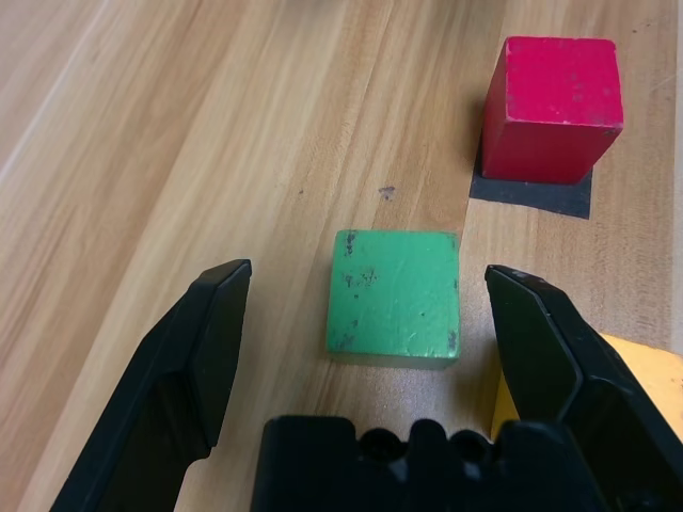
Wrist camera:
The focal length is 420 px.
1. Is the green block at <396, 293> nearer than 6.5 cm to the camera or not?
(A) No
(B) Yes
(A) No
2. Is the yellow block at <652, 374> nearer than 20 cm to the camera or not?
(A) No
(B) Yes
(B) Yes
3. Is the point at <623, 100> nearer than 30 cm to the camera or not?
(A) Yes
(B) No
(A) Yes
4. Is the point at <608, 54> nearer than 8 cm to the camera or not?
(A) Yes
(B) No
(B) No
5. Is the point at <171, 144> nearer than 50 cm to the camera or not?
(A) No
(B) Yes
(B) Yes
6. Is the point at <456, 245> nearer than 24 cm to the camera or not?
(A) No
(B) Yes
(B) Yes
